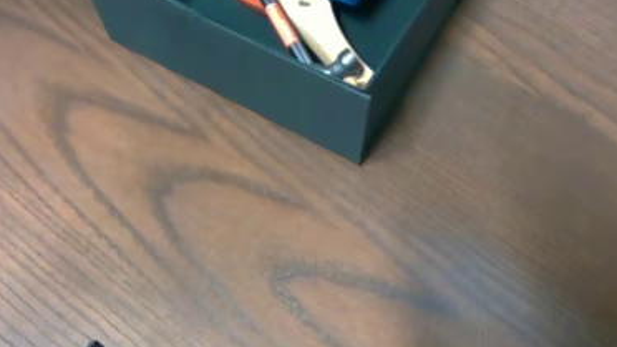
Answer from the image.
Estimate, in the real 3D scene, the distance from pixel x=252, y=62 to pixel x=538, y=239. (in inches) Roughly is fine. Digits only.
Answer:
8
Give me the depth of pixel x=438, y=306. (in inches) Roughly is fine. Digits only.
Answer:
13
I'd like the distance from the camera to pixel x=390, y=88. (in inches) Roughly is fine. Digits only.
Answer:
14
Give an estimate of the distance between pixel x=153, y=155 and pixel x=438, y=306. (in inches) Roughly is fine. Digits only.
Answer:
8
Pixel x=252, y=62: less than 5 in from camera? Reply YES or NO.
Answer:
NO.
how far is it pixel x=90, y=238 to pixel x=390, y=88
(in inches) Roughly is fine. Digits only.
Answer:
8
What's the camera depth reading for pixel x=90, y=238, in inches? Roughly is fine. Digits only.
Answer:
13
What's the depth of pixel x=536, y=19 in this frame, in inches? Roughly is fine. Digits only.
Answer:
17
